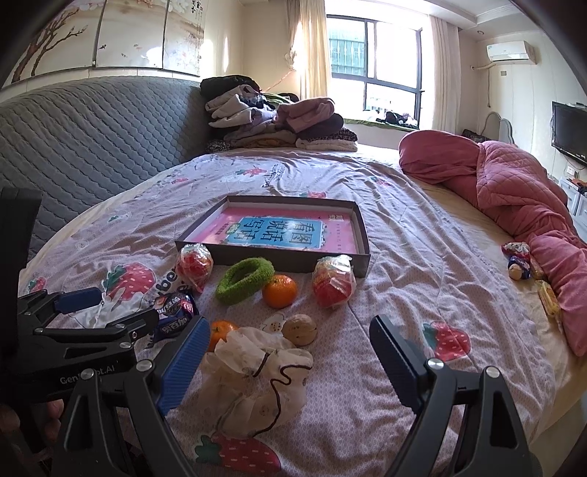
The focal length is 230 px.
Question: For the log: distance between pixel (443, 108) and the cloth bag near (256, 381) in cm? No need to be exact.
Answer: 338 cm

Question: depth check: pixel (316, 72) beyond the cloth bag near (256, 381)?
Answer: yes

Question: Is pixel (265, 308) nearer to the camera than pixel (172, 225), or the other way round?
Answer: pixel (265, 308)

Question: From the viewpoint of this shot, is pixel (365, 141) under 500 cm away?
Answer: yes

